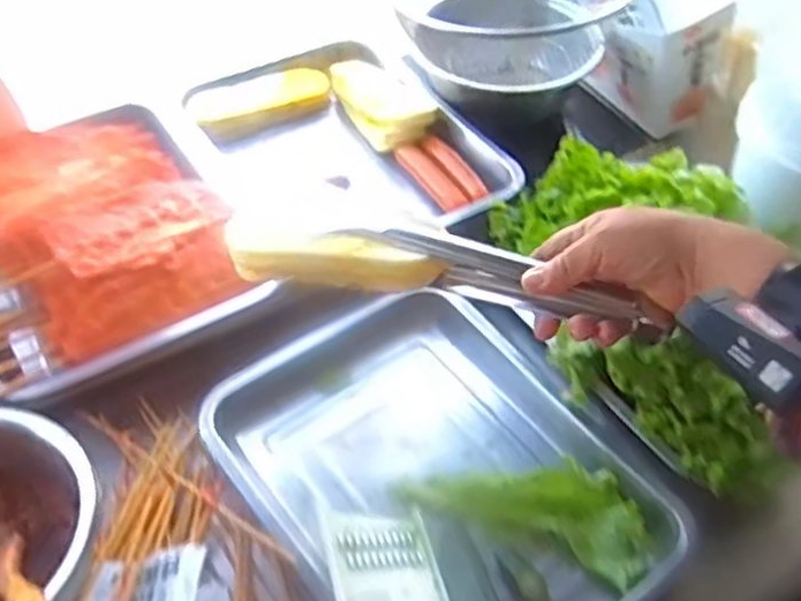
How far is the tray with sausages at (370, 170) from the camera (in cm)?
85.8
